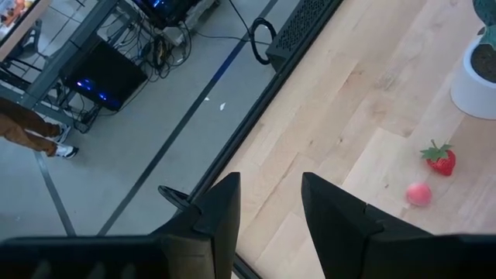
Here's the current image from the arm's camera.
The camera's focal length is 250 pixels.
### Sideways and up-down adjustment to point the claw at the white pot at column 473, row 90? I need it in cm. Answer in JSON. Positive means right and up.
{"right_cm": 28.3, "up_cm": 0.8}

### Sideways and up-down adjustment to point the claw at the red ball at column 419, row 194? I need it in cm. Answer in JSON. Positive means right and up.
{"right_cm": 21.5, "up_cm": -12.3}

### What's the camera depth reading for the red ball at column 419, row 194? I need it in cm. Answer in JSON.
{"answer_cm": 33.1}

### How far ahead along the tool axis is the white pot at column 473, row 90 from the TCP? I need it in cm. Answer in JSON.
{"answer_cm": 23.6}

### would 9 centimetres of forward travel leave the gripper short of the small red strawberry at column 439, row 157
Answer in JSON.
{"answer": true}

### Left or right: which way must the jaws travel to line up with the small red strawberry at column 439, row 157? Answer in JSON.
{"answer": "right"}

